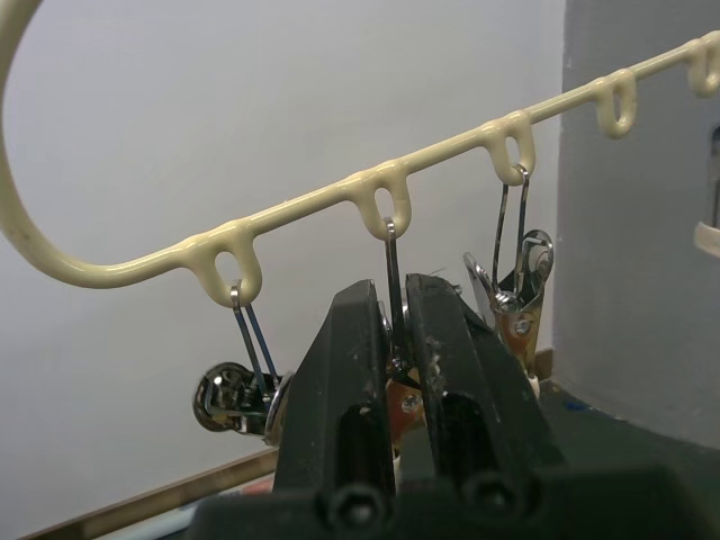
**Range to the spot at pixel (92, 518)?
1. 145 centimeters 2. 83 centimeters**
2.

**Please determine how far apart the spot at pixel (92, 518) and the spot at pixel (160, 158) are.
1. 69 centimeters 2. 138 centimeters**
1.

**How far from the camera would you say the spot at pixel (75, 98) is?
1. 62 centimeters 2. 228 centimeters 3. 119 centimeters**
1.

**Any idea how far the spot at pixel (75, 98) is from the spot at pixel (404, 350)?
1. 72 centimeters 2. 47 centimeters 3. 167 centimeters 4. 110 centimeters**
1.

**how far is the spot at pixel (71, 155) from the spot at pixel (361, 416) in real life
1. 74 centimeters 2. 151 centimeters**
1.

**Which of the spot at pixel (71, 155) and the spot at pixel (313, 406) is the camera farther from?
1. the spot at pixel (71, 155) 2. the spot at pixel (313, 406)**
1.

